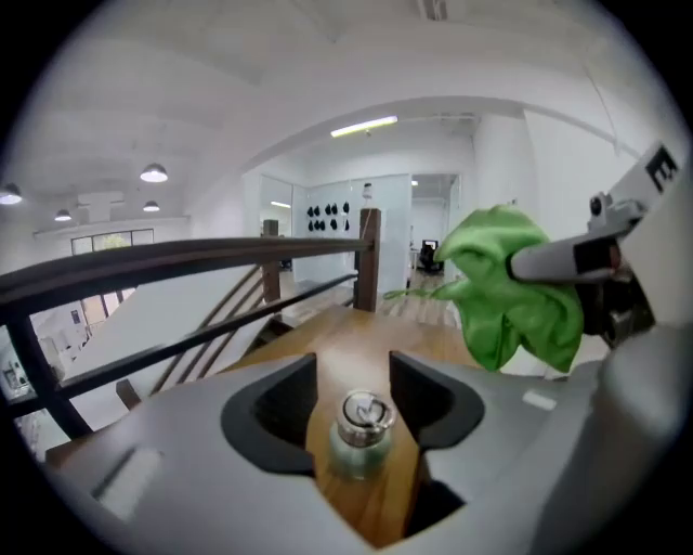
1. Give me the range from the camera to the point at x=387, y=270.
Roughly 329.9cm.
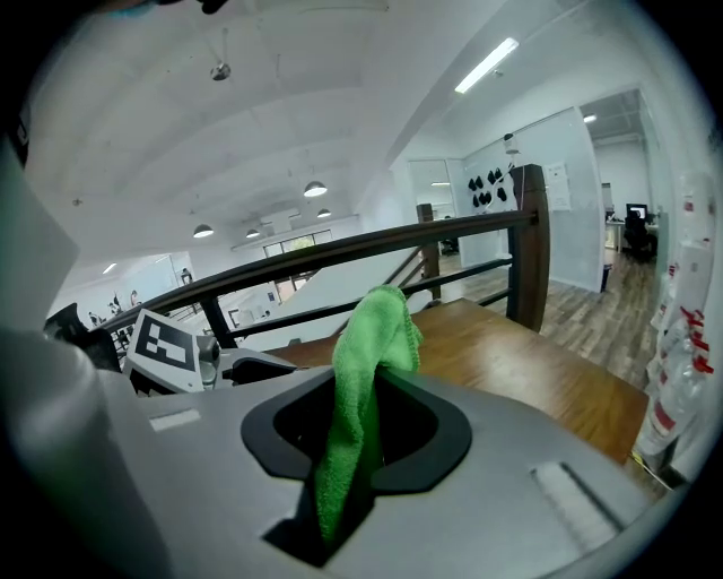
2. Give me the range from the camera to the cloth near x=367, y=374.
Roughly 8.7cm.
